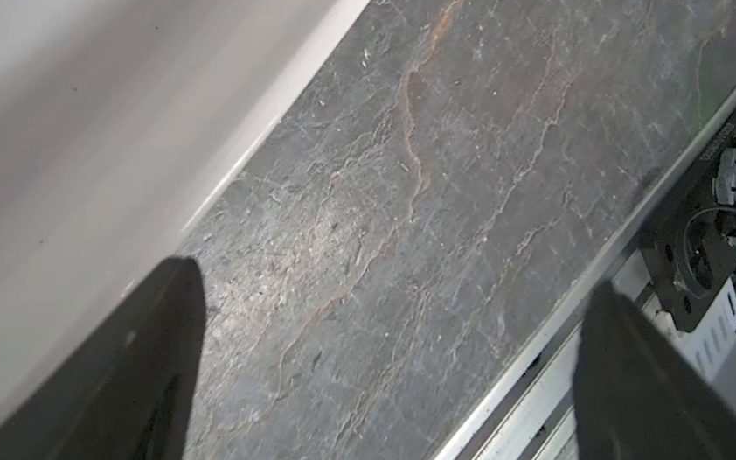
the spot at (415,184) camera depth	0.277 m
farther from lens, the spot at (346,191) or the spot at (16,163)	the spot at (346,191)
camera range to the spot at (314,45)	0.144 m
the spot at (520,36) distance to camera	0.315 m
